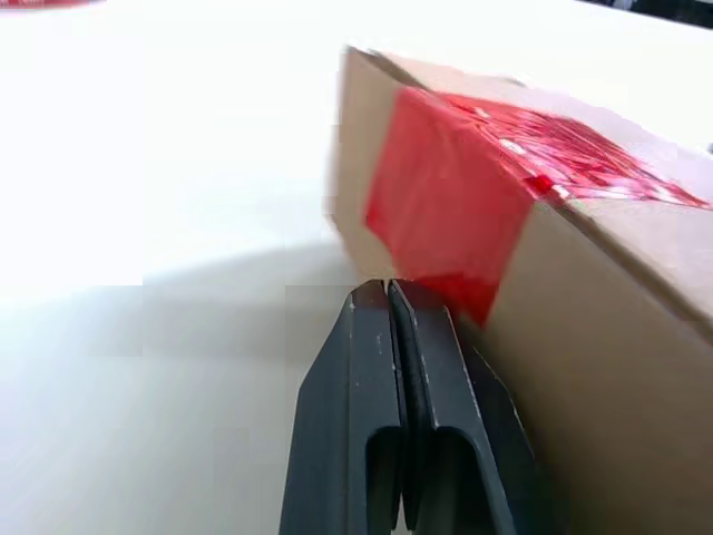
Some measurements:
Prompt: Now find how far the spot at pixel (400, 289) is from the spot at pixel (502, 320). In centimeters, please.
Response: 2.0

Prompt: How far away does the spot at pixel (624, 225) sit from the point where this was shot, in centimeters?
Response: 6.4

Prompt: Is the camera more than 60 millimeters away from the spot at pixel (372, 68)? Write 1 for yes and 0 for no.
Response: 1

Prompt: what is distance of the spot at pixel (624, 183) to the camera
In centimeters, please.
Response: 8.5

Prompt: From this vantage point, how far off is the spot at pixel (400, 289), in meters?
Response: 0.084

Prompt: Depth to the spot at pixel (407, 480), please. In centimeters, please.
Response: 6.3

